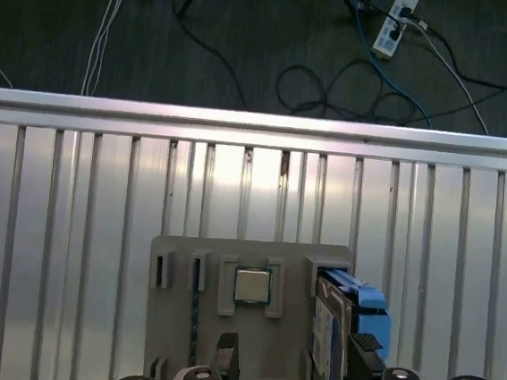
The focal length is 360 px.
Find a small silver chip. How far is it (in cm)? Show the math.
Position in the image: (251, 283)
Edges: (252, 268), (252, 303)
Span in pixels = 303 - 268 = 35 px
Real span ≈ 3.5 cm
Depth = focal length · real span / span in pixels = 360 · 3.5 / 35 = 36.0 cm
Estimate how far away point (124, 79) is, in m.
1.212
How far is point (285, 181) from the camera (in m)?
0.386
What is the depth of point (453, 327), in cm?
38.1
